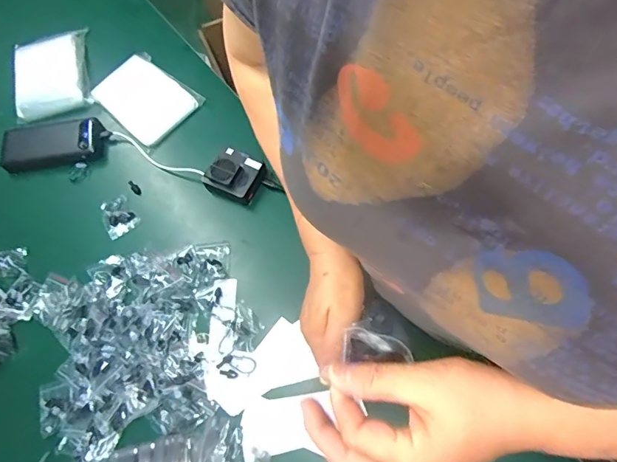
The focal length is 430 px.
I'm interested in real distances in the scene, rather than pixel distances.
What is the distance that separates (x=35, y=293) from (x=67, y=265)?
0.185 feet

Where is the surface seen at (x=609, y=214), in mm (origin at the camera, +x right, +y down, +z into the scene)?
(105, -6, 147)

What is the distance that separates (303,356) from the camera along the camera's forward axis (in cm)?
59.4

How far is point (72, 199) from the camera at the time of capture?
719mm

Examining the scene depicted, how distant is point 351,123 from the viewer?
20.0 cm

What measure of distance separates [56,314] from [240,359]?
0.892ft

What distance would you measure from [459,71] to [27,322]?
0.703 meters

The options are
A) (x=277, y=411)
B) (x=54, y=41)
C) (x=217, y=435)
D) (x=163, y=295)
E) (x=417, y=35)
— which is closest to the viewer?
(x=417, y=35)

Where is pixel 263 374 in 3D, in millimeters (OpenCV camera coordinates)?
(-59, 193, 586)

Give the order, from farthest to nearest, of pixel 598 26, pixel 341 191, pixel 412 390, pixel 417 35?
pixel 412 390 → pixel 341 191 → pixel 417 35 → pixel 598 26

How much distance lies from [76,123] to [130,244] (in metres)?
0.251

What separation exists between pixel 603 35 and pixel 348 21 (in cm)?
9.3

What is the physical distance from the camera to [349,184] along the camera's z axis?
0.222 metres

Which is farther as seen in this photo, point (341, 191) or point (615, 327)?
point (341, 191)

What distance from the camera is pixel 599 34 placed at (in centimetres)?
12.0

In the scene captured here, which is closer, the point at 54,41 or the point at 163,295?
the point at 163,295

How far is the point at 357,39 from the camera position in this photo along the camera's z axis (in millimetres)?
179

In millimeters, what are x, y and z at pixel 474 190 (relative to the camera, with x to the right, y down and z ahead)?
(70, -17, 180)

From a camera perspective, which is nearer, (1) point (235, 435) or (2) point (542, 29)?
(2) point (542, 29)

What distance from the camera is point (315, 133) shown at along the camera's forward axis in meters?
0.221

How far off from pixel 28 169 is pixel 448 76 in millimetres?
770

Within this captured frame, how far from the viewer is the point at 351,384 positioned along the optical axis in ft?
0.915

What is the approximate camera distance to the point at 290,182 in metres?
0.273
